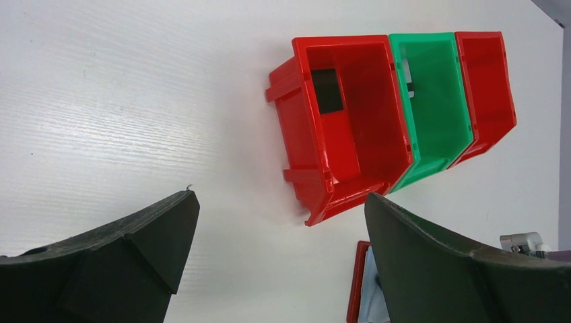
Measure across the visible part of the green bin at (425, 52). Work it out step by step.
Real span ≈ 17.7 cm
Opposite edges: (430, 34), (432, 174)
Apparent span = √((432 − 430)² + (174 − 34)²) = 140 px
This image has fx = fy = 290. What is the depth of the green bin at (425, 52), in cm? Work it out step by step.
Depth = focal length × real span / apparent span = 290 × 17.7 / 140 = 36.7 cm
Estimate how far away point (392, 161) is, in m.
0.33
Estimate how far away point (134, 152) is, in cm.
25.4
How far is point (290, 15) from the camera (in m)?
0.34
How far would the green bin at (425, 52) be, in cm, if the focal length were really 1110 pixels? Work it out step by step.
Depth = focal length × real span / apparent span = 1110 × 17.7 / 140 = 140.3 cm
